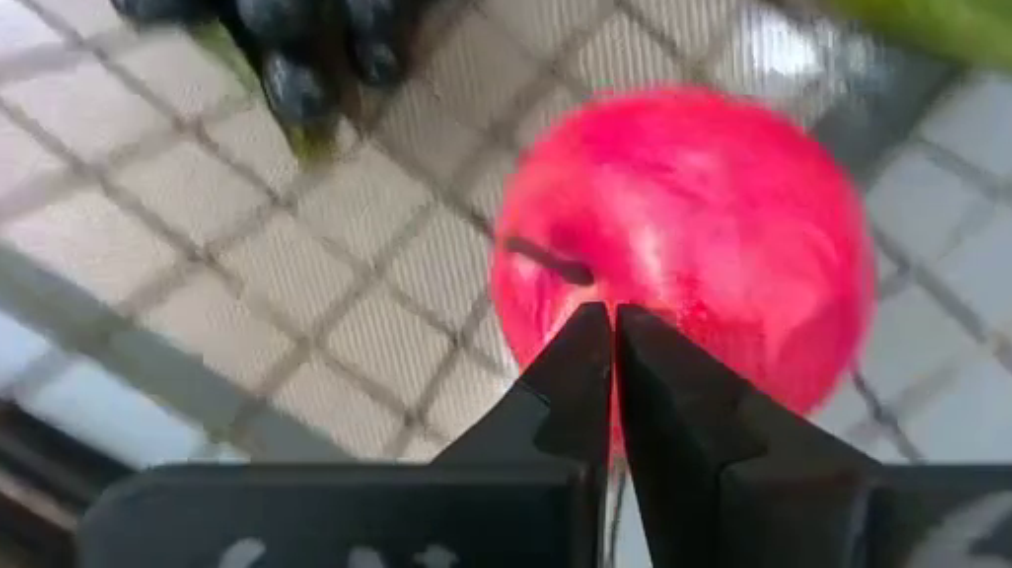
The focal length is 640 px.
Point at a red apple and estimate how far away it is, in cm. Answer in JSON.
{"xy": [675, 192], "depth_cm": 11.1}
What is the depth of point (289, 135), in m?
0.164
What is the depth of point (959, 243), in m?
0.181
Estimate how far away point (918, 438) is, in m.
0.201
